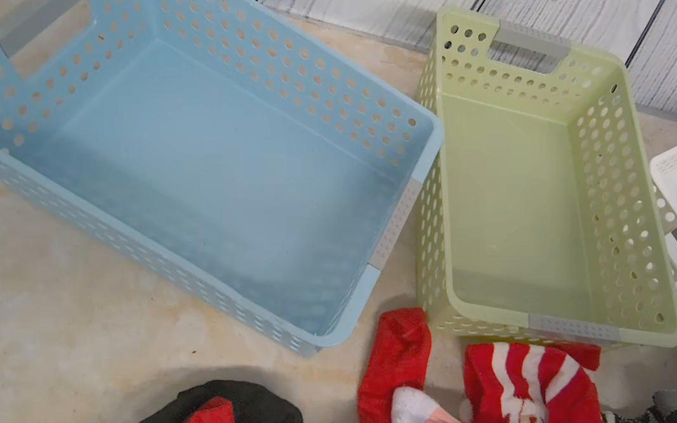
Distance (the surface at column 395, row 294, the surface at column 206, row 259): 162 mm
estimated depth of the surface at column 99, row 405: 285 mm
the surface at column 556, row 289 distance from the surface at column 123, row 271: 390 mm
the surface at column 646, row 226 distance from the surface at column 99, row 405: 470 mm
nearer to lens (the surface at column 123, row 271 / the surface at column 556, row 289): The surface at column 123, row 271
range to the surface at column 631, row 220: 394 mm
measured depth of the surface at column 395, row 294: 371 mm
